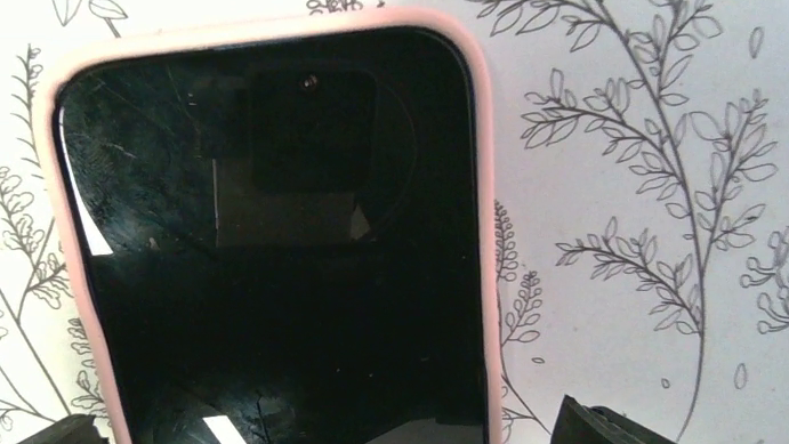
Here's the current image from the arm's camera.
Please indicate whether the gripper jaws are to the right or left of the phone in the image.
Answer:
Right.
The peach soft-plastic case at pixel (313, 26) won't move. To reach it, does the phone go up or down in the image?
Answer:
Up.
After a forward step of 0.039 m, would the gripper's fingertips sit beyond the phone? Write 1 for yes and 0 for no.
Answer:
1
